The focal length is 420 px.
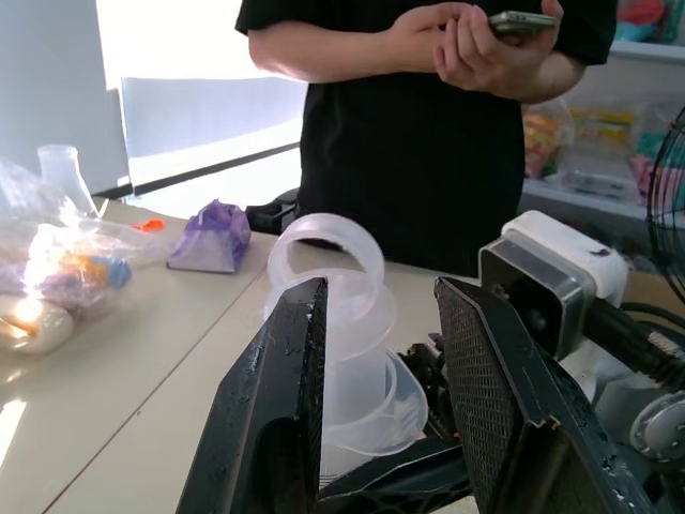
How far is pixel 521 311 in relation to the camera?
0.530ft

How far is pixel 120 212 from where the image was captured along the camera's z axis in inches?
27.65

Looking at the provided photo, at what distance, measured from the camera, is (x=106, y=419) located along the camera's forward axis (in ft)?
1.16

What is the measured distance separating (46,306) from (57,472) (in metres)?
0.16

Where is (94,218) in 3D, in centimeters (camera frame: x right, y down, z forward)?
(-32.6, -5.5, 55.0)

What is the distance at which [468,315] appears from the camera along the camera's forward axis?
0.263 ft

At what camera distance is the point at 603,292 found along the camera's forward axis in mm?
140

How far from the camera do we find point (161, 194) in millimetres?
1081

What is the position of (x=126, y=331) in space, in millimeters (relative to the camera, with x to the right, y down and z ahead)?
(-234, 77, 455)

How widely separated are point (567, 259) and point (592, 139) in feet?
4.54

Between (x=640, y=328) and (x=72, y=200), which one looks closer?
(x=640, y=328)

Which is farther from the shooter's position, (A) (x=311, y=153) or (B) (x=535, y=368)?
(A) (x=311, y=153)

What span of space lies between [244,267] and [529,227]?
0.50m

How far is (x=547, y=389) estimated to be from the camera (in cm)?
6.2

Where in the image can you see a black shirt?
(416, 127)

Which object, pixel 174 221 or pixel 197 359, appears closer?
pixel 197 359

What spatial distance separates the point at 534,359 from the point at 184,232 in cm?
56.2

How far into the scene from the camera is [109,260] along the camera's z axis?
46.5 cm

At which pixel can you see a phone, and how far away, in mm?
(520,21), 404 mm
